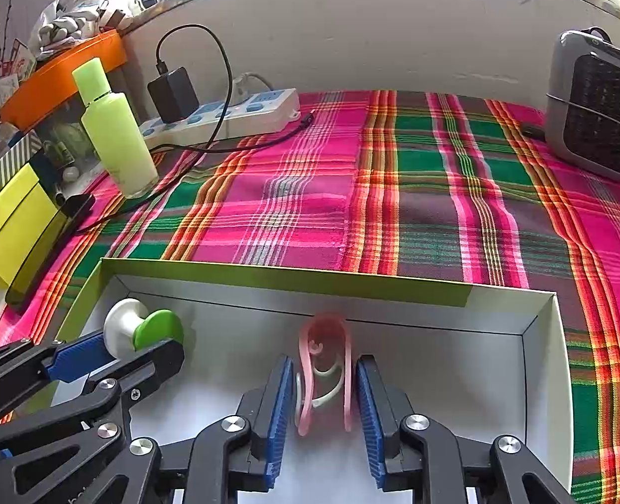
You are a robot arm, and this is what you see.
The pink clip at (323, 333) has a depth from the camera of 126 millimeters.
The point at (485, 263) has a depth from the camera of 152 millimeters.
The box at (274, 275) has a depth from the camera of 131 millimeters.
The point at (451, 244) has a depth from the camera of 164 millimeters.
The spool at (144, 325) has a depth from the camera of 128 millimeters.
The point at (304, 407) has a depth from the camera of 102 millimeters.
